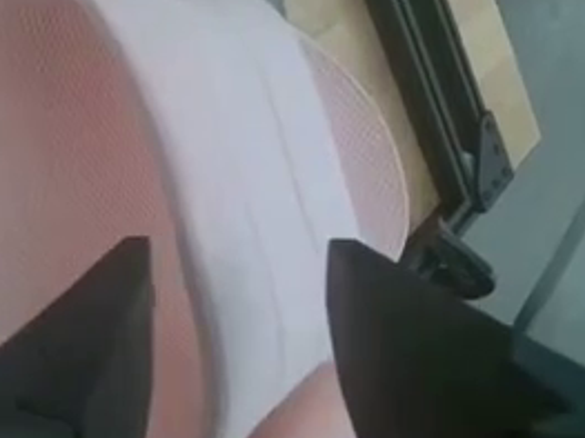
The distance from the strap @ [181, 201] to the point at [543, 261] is 103 in.
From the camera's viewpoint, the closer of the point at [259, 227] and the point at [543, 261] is the point at [259, 227].
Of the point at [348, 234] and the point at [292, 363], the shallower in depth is the point at [292, 363].
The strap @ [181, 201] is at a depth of 4 in.
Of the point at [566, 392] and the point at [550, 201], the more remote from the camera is the point at [550, 201].
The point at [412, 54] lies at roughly 21 in from the camera.
